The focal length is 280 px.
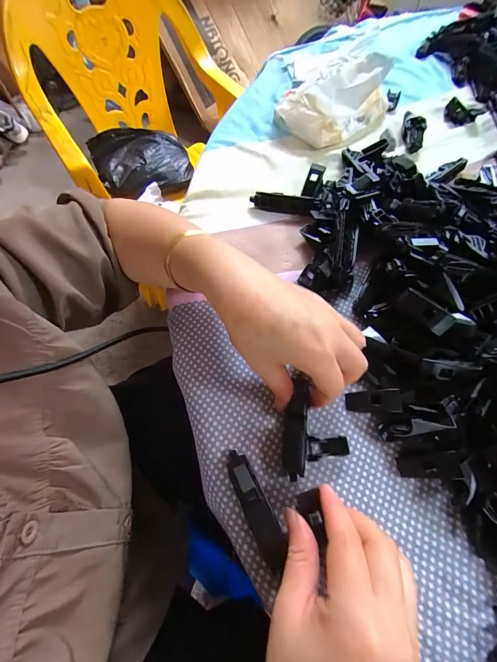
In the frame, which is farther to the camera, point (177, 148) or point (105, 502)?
point (177, 148)

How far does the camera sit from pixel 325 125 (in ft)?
1.193

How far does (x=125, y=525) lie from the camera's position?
0.237 m

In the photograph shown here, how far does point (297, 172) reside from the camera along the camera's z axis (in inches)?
13.80

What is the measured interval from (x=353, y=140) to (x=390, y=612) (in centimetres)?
47.7

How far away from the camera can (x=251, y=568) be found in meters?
0.194

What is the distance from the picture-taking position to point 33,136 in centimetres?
182.3

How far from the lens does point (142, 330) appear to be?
28.9 centimetres

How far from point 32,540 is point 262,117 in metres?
0.517

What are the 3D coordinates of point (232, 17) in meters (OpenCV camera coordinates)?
(-0.096, -1.894, 1.714)

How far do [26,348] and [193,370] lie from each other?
0.119 metres

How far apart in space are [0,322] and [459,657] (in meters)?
0.355

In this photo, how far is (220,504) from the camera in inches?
8.26

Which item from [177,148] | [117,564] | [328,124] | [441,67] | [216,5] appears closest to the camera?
[117,564]

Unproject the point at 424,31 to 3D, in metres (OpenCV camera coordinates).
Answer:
(0.331, -0.562, 0.531)

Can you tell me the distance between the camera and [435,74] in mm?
458

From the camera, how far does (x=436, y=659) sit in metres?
0.173

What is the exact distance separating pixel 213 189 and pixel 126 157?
76.6 cm

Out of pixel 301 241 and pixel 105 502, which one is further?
pixel 301 241

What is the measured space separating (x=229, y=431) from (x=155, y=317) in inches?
43.06

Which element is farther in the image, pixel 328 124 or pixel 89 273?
pixel 328 124

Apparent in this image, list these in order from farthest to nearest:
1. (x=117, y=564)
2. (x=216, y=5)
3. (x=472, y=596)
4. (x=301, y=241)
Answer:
(x=216, y=5) > (x=301, y=241) > (x=117, y=564) > (x=472, y=596)

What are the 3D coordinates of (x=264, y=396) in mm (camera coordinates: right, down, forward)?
(13, 57, 239)
